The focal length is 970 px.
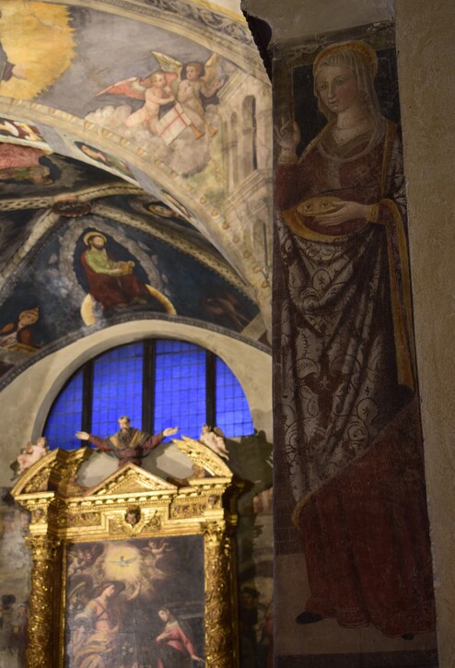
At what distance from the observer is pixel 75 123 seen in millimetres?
10586

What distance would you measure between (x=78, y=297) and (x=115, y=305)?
0.56m

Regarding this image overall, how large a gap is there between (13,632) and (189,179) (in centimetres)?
713

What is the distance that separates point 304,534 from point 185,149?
20.8 feet

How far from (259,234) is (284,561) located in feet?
18.0

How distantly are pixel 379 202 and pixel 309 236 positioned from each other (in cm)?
41

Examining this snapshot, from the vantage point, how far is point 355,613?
439cm

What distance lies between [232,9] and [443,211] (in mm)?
6248

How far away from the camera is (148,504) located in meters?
13.3

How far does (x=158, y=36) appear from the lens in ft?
32.6

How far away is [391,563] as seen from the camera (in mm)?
4387

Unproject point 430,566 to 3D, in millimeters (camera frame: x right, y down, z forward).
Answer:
(902, 1031, 4293)

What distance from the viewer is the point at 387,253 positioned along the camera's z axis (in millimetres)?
5035

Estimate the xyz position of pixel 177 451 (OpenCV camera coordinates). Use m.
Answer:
(-0.71, 1.67, 13.72)

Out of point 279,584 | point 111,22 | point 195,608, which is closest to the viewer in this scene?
point 279,584

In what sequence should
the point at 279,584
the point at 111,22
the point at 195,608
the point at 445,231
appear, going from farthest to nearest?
the point at 195,608, the point at 111,22, the point at 279,584, the point at 445,231

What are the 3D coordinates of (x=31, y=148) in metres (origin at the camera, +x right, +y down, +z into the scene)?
(-2.34, -2.21, 11.55)

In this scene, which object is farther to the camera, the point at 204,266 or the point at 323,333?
the point at 204,266

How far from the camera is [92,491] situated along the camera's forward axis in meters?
13.5

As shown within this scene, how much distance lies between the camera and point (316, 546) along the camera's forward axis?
4555 mm

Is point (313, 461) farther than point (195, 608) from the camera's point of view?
No

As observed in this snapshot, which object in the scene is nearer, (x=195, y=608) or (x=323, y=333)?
(x=323, y=333)

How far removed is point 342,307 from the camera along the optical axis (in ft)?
16.2
